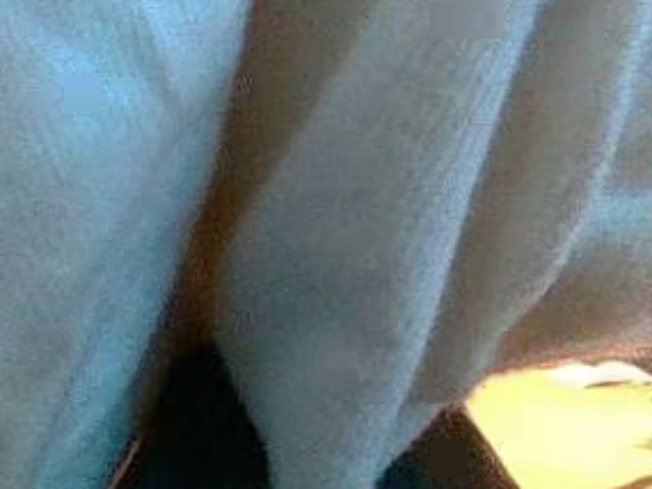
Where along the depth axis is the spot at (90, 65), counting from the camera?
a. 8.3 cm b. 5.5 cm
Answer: b
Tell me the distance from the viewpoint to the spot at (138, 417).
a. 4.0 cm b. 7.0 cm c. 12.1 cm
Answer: b
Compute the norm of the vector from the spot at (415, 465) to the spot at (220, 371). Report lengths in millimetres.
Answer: 16 mm.
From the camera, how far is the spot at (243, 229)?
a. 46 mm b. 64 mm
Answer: b
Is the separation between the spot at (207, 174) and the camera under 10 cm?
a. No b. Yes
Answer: b
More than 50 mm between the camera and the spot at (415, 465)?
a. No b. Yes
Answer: b
